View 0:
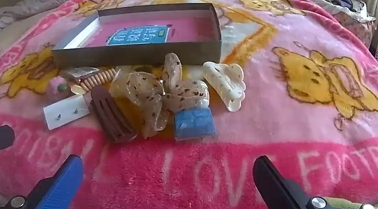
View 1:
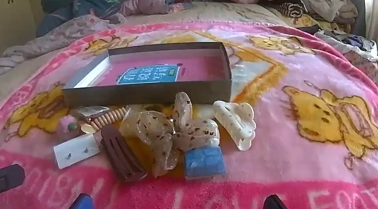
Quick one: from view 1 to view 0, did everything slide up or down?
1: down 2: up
2
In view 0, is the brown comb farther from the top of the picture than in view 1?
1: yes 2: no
2
